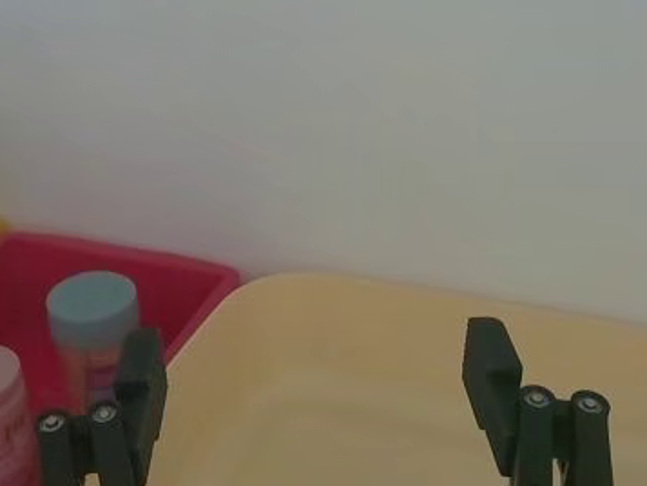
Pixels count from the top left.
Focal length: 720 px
Operator: camera to point (363, 242) distance pls
Roughly is fine. Tell me briefly.
Robot: The depth is 17 inches.
Operator: Point (363, 229) is less than 7.2 inches from camera, true? Yes or no?
Robot: no
Operator: What's the depth to point (234, 98)? Roughly is fine. Tell me briefly.
Robot: Somewhere near 16 inches.
Operator: Point (524, 180) — depth? Roughly is fine. Tell me briefly.
Robot: 15 inches or so.
Operator: Checking: how far is point (627, 129) from my camera right now? Roughly is fine. Tell me briefly.
Robot: 14 inches or so.
Operator: From where this photo was taken, how far away is point (238, 374)? Roughly is fine. Tell me briefly.
Robot: That's 17 inches.
